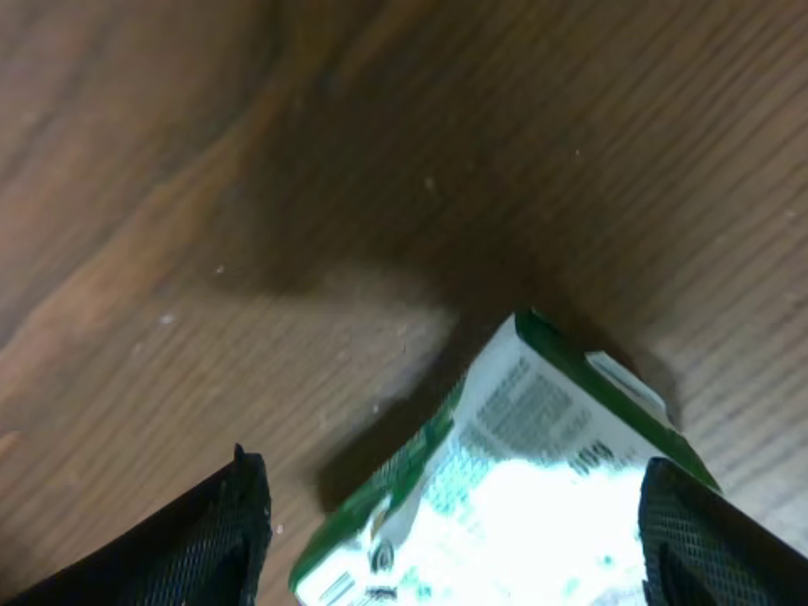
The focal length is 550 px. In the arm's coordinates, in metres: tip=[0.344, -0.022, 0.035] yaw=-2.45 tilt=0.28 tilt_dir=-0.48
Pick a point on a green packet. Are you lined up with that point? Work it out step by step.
Green packet: pixel (490, 519)
Spot straight below the gripper: (463, 457)
Error right in the picture ≈ 0.005 m
Error up in the picture ≈ -0.012 m
Picture right, in the arm's axes = (cos(yaw), sin(yaw)) = (cos(-2.45), sin(-2.45)) = (-0.770, -0.638)
Picture up, in the arm's axes = (-sin(yaw), cos(yaw)) = (0.638, -0.770)
Move = error right × picture right + error up × picture up = 0.005 × (-0.770, -0.638) + (-0.012) × (0.638, -0.770) = (-0.012, 0.006) m
New position = tip + move = (0.344, -0.022) + (-0.012, 0.006) = (0.332, -0.016) m
Distance to move = √((-0.012)² + 0.006²) = 0.013 m
Lined up (within 0.02 m)? 0.013 < 0.02, so yes
